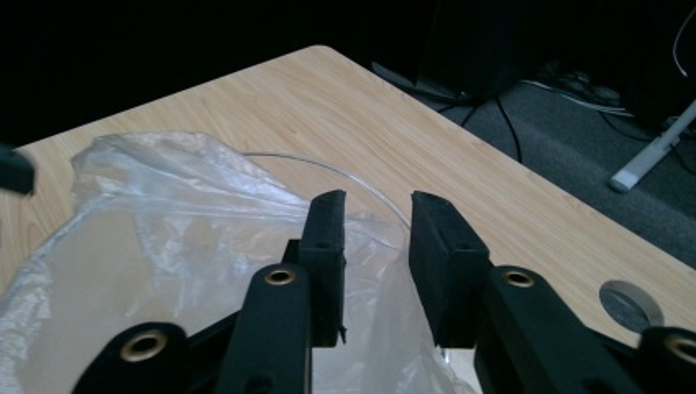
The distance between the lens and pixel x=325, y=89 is 51.9 cm.
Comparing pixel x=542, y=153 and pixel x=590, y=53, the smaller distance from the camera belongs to pixel x=542, y=153.
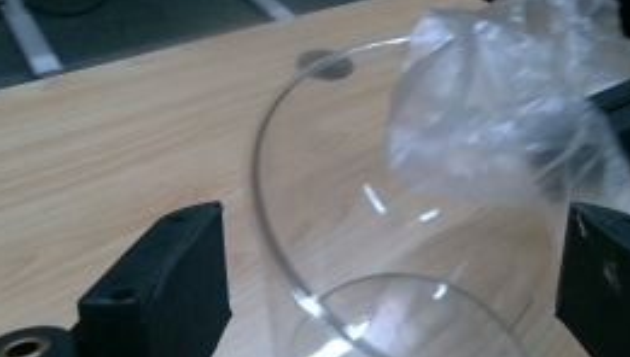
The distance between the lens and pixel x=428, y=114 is 17.5 cm.
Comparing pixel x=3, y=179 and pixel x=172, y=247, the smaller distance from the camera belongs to pixel x=172, y=247.
